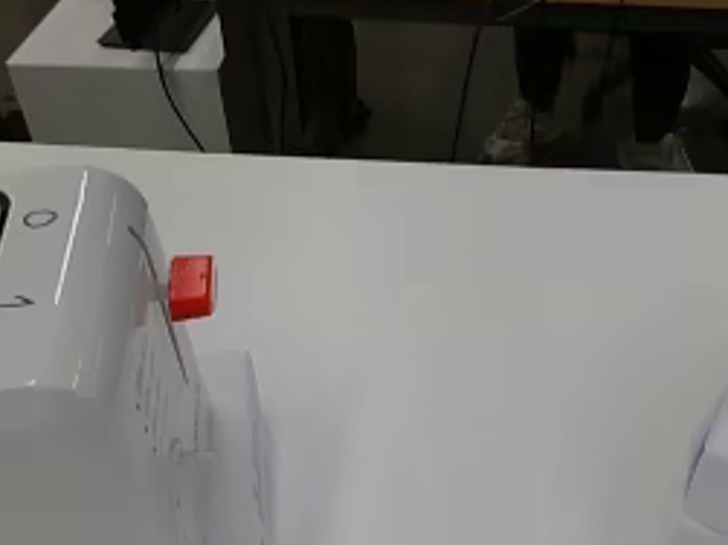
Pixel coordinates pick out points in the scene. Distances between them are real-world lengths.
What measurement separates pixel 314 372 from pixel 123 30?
1.015m

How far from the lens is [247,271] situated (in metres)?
0.685

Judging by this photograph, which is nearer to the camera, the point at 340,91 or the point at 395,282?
the point at 395,282

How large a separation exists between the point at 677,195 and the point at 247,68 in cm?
96.8

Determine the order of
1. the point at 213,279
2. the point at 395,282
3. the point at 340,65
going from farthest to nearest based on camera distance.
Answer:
the point at 340,65 > the point at 395,282 > the point at 213,279

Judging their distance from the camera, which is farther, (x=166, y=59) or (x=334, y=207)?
(x=166, y=59)

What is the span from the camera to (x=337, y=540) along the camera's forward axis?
1.692ft

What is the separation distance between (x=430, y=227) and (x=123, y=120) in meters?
1.123

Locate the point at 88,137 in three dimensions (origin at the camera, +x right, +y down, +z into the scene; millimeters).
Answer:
(-540, -265, 1728)

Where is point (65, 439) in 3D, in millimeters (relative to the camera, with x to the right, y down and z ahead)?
(-108, 60, 320)

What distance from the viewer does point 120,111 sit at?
1.671m

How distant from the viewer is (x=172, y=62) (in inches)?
63.27

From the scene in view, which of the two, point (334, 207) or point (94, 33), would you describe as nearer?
point (334, 207)

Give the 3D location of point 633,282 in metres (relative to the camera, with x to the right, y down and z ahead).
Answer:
(0.202, 0.008, 0.664)

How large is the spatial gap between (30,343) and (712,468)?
0.317 metres

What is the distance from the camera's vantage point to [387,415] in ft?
1.903

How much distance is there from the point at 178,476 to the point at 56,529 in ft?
0.226

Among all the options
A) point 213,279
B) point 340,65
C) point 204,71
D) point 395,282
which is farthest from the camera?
point 340,65

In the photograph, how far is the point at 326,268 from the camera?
2.249 feet

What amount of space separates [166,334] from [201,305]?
0.091 ft

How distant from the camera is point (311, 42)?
6.901 ft

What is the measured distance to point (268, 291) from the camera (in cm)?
66.7

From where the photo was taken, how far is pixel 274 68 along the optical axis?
161.6 centimetres
